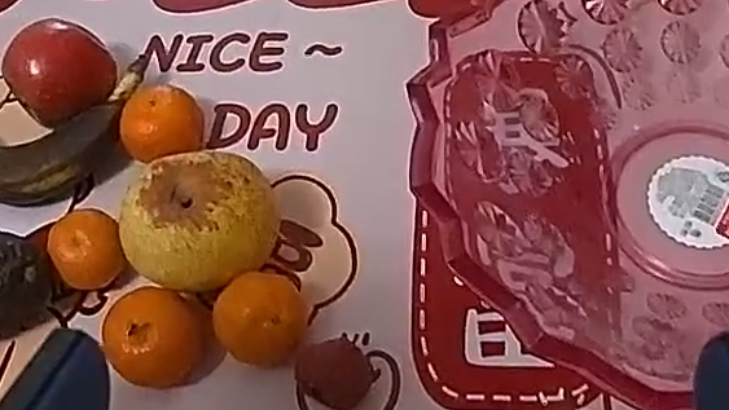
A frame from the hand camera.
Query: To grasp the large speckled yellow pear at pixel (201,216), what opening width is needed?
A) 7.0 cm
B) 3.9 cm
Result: A)
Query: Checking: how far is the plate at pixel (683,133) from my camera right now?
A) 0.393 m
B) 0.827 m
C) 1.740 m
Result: A)
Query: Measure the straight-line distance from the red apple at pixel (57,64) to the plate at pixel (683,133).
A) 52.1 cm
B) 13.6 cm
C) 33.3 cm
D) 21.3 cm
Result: C)
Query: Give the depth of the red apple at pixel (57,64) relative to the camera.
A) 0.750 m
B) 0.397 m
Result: B)
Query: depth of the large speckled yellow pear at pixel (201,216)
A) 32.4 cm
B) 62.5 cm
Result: A)
